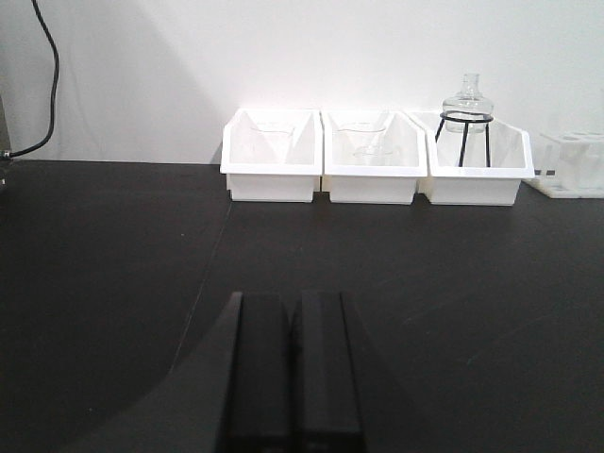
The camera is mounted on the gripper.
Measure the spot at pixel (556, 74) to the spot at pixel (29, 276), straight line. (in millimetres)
Around 880 millimetres.
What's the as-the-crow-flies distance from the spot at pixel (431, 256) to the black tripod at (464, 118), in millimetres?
Around 263 millimetres.
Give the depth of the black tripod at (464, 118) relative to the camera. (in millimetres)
Around 708 millimetres.
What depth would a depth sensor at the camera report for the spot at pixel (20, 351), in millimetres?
Around 382 millimetres.
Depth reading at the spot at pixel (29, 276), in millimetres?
Around 494 millimetres.
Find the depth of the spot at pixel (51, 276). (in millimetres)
Around 493 millimetres.
